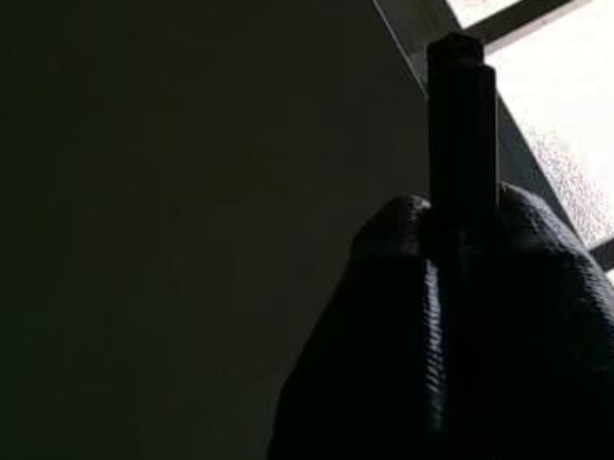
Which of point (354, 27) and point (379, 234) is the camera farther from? Of the pair point (354, 27) and point (379, 234), the one farther out is point (354, 27).
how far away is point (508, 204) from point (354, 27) The distance of point (354, 27) from point (508, 204) is about 13.6 inches.
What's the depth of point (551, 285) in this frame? From the lens, point (551, 285) is about 2.6 inches away.
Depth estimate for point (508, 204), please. In this image, the depth of point (508, 204) is roughly 3.4 inches.
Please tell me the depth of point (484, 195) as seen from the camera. The distance between the lens and point (484, 195) is 3.3 inches.
